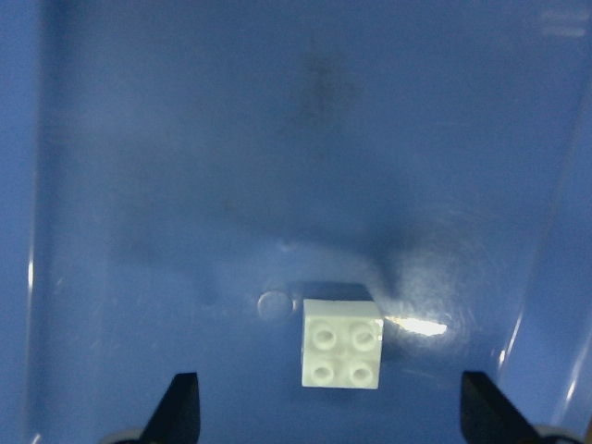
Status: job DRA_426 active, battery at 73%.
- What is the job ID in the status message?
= The job ID is DRA_426.
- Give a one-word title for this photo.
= Brick
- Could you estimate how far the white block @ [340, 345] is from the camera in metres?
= 0.173
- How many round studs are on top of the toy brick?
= Four studs
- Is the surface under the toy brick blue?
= Yes, the surface under the brick is blue.
